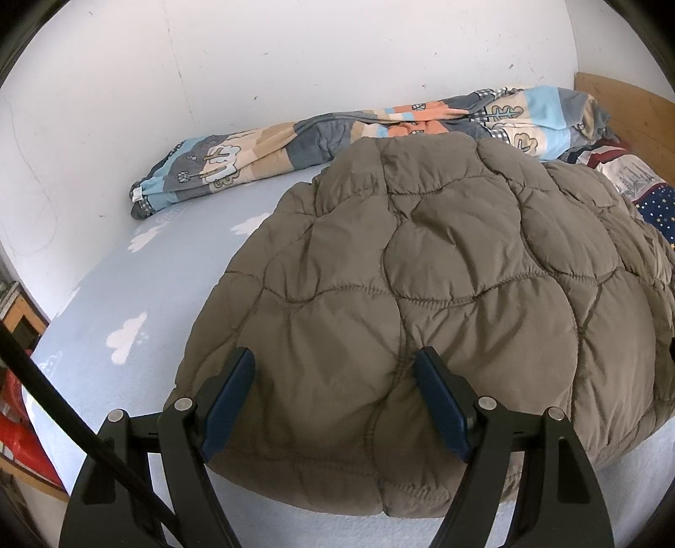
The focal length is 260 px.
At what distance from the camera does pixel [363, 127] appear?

57.7 centimeters

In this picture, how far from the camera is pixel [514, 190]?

15.1 centimeters

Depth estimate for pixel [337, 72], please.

81.1 centimeters

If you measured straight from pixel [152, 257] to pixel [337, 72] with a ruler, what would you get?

96.7 centimeters

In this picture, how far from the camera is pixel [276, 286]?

16.6 centimeters

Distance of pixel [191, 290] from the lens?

33.4 centimeters

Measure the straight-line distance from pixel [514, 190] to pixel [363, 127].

54.0 centimeters

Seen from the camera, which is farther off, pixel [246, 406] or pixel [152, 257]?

pixel [152, 257]

